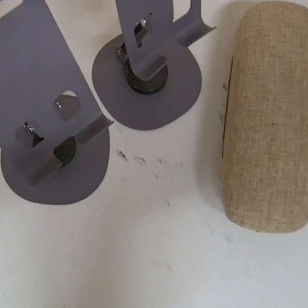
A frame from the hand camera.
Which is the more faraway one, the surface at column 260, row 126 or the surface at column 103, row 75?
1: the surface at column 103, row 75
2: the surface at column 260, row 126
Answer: 1
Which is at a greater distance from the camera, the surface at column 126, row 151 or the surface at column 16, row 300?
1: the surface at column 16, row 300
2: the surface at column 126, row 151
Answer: 2
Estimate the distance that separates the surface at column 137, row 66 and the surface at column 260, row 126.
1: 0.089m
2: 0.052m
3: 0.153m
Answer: 1
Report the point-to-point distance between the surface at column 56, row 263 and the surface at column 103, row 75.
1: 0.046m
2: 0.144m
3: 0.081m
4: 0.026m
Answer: 2
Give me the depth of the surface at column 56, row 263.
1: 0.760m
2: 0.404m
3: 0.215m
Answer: 3
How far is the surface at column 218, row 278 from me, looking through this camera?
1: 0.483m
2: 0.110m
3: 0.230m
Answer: 3
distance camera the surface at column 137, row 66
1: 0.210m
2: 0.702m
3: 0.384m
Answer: 1
